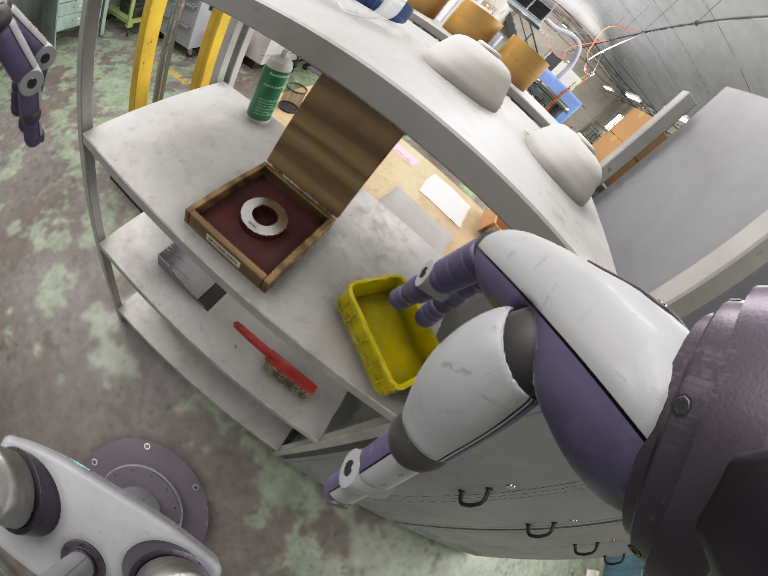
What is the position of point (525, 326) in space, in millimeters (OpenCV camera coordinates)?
(35, 10, 76)

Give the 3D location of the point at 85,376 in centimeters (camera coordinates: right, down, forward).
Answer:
(-123.1, 36.5, 93.3)

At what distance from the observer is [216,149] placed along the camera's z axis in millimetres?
610

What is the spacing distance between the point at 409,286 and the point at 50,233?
191.2cm

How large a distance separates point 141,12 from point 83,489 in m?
4.03

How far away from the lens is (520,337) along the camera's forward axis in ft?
0.25

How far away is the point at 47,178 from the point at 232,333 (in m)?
1.69

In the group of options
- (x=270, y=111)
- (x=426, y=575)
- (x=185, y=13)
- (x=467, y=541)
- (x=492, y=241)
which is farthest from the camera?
(x=185, y=13)

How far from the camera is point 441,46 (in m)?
0.31

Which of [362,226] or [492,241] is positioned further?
[362,226]

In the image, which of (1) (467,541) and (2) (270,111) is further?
(1) (467,541)

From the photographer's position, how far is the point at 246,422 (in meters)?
1.13

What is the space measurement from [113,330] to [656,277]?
1.72m

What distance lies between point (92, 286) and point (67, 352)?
33.5cm

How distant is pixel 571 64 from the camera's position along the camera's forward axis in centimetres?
547.2

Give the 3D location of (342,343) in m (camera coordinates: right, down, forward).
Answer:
(-0.071, 0.095, 0.557)

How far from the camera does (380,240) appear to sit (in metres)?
0.74

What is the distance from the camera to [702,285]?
7.84 inches

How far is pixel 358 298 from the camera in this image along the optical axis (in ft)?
2.03

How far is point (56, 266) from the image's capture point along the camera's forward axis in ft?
3.33

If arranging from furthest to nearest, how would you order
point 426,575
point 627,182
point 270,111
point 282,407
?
1. point 426,575
2. point 282,407
3. point 270,111
4. point 627,182

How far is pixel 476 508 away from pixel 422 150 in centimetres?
346.6

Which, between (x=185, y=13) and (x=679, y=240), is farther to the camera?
(x=185, y=13)
